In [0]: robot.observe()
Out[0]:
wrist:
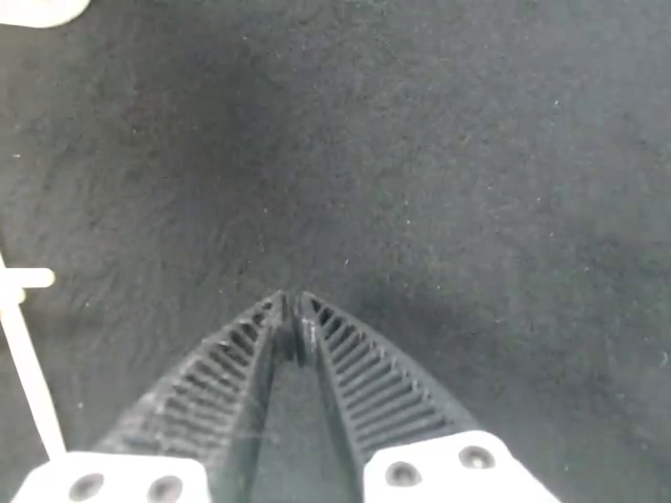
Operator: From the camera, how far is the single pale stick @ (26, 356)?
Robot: The image puts the single pale stick @ (26, 356) at a depth of 0.154 m.
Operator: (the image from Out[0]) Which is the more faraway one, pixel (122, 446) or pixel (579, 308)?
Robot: Out of pixel (122, 446) and pixel (579, 308), the one further from the camera is pixel (579, 308).
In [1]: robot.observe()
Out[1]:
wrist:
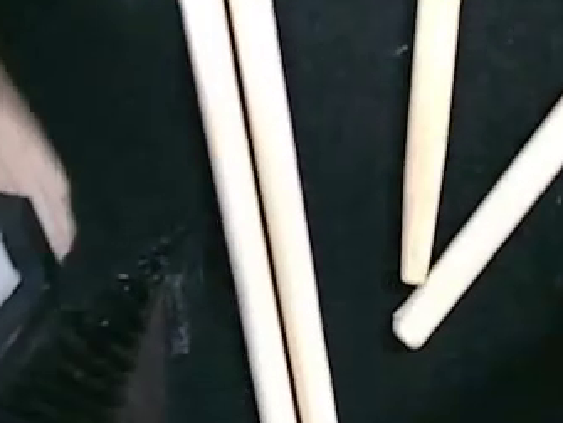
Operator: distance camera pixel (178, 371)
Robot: The camera sees pixel (178, 371) at a depth of 0.127 m.
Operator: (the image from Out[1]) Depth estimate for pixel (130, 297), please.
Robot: Measured from the camera, pixel (130, 297) is 0.111 m away.
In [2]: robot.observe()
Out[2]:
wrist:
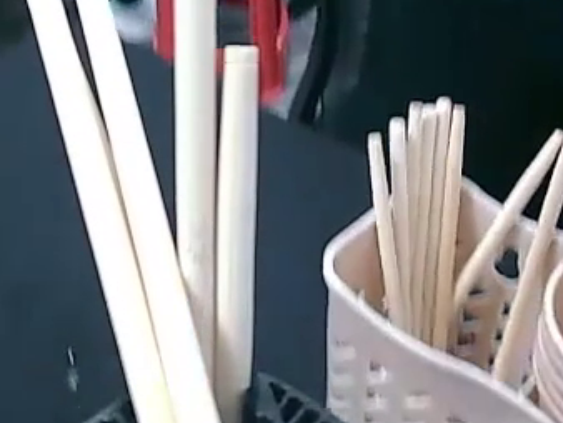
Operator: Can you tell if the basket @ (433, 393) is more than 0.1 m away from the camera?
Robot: yes
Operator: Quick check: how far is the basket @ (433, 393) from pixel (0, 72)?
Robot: A straight line from the basket @ (433, 393) to pixel (0, 72) would be 0.475 m long.
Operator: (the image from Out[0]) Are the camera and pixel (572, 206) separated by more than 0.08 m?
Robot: yes
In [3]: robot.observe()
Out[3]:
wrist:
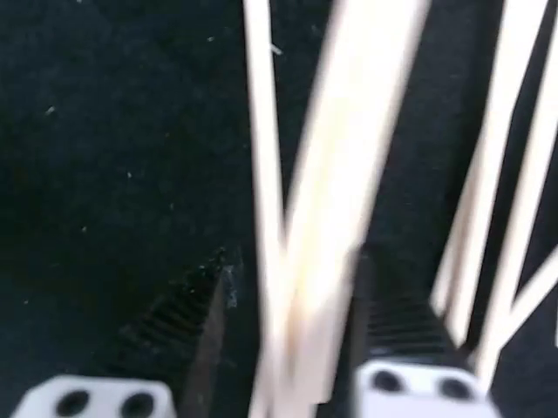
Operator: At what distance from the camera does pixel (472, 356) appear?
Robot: Seen from the camera, pixel (472, 356) lies at a depth of 0.137 m.
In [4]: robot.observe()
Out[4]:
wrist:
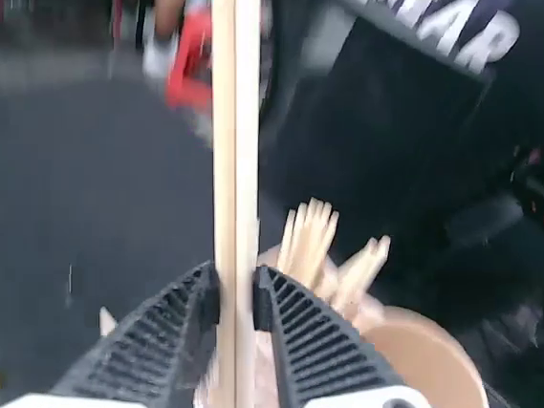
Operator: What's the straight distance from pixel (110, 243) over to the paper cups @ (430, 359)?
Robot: The distance from pixel (110, 243) to the paper cups @ (430, 359) is 0.301 m.
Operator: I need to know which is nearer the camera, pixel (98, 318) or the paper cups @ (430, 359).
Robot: Between pixel (98, 318) and the paper cups @ (430, 359), the one that comes first in depth is the paper cups @ (430, 359).
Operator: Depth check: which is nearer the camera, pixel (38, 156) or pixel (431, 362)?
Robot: Comparing pixel (38, 156) with pixel (431, 362), the nearer to the camera is pixel (431, 362).
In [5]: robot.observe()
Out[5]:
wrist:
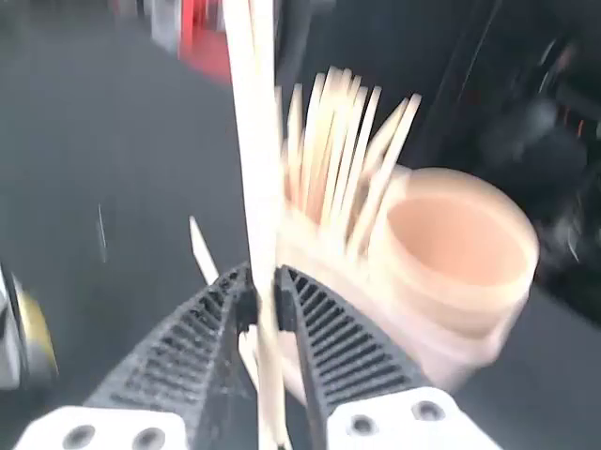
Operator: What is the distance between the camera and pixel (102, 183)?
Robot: The distance between the camera and pixel (102, 183) comes out to 0.432 m.
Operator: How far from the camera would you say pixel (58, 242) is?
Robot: The estimated depth of pixel (58, 242) from the camera is 0.378 m.
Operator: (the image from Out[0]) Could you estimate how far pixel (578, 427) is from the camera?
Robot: Measured from the camera, pixel (578, 427) is 0.158 m away.
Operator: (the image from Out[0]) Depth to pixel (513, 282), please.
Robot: The distance from the camera to pixel (513, 282) is 0.172 m.
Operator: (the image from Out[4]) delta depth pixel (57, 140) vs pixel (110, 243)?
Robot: Relative to the camera, pixel (57, 140) is deeper than pixel (110, 243) by 0.067 m.
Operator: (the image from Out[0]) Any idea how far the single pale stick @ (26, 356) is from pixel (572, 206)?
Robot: The distance from the single pale stick @ (26, 356) to pixel (572, 206) is 0.199 m.
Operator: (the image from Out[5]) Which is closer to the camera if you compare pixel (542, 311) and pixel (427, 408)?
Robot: Pixel (542, 311) and pixel (427, 408) differ in depth, and the closer of them is pixel (427, 408).
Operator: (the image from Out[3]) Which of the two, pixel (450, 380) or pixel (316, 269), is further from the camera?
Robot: Depth comparison of pixel (450, 380) and pixel (316, 269): the farther is pixel (316, 269).
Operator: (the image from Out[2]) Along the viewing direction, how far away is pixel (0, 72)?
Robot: The estimated depth of pixel (0, 72) from the camera is 0.598 m.
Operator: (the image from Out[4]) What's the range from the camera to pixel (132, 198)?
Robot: The range from the camera to pixel (132, 198) is 0.459 m.
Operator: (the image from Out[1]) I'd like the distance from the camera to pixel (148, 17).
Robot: Pixel (148, 17) has a depth from the camera of 0.111 m.
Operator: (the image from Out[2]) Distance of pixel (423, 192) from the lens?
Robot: The distance between the camera and pixel (423, 192) comes out to 0.284 m.
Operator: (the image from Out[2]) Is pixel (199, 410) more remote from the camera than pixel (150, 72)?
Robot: no
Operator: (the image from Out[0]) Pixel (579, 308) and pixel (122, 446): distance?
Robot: The real-world distance between pixel (579, 308) and pixel (122, 446) is approximately 0.153 m.
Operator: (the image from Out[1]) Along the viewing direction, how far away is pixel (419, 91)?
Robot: Looking through the camera, pixel (419, 91) is about 0.112 m away.
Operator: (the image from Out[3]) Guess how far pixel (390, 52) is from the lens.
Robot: The estimated depth of pixel (390, 52) from the camera is 0.104 m.
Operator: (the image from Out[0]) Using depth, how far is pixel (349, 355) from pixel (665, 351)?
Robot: The straight-line distance between pixel (349, 355) and pixel (665, 351) is 0.128 m.
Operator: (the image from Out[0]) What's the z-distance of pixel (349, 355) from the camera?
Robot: The depth of pixel (349, 355) is 0.108 m.
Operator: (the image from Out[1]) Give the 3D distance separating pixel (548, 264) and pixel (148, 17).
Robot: Pixel (548, 264) and pixel (148, 17) are 0.072 m apart.
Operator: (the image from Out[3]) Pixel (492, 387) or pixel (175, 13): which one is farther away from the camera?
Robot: Comparing how far pixel (492, 387) and pixel (175, 13) are from the camera, the farther is pixel (492, 387).
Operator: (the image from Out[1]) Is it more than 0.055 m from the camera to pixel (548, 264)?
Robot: yes
